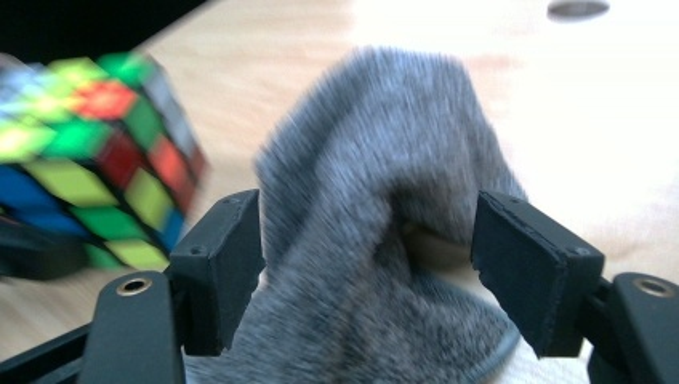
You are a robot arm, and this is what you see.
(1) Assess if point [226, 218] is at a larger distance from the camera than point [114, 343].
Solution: yes
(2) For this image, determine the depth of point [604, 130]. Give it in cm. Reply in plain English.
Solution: Close to 21.7 centimetres.
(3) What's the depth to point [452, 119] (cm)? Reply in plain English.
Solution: Its depth is about 12.6 centimetres.
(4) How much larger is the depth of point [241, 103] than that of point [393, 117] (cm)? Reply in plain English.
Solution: It's 22.1 centimetres deeper.
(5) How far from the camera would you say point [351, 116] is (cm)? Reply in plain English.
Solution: About 13.0 centimetres.
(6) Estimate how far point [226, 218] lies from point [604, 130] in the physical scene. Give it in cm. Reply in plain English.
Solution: About 24.0 centimetres apart.
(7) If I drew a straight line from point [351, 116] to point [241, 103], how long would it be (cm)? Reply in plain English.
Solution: Looks like 24.4 centimetres.
